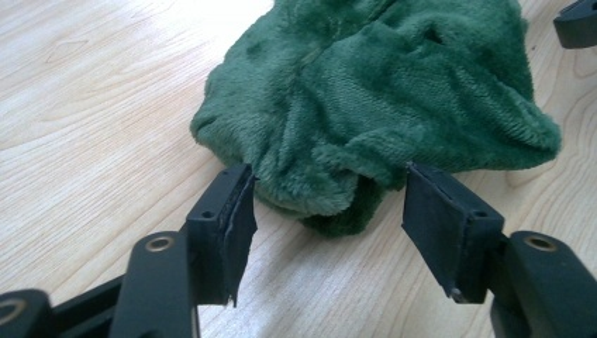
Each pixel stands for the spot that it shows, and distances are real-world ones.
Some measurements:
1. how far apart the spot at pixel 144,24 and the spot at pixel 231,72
roughly 14.8 centimetres
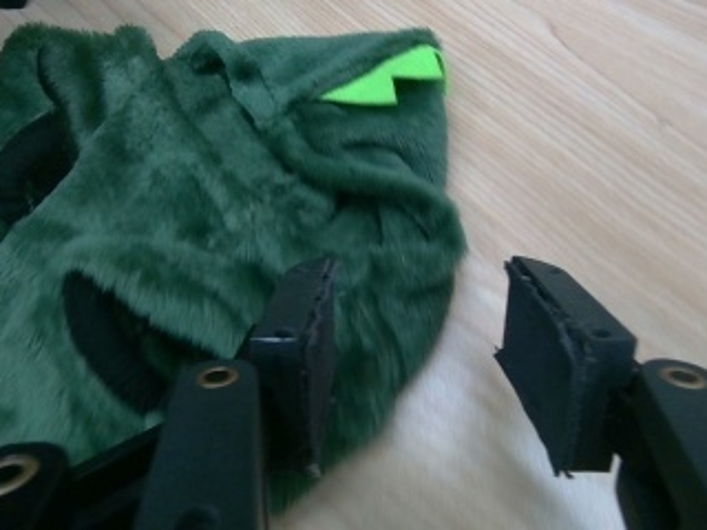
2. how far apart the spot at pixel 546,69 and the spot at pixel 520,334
roughly 12.1 centimetres
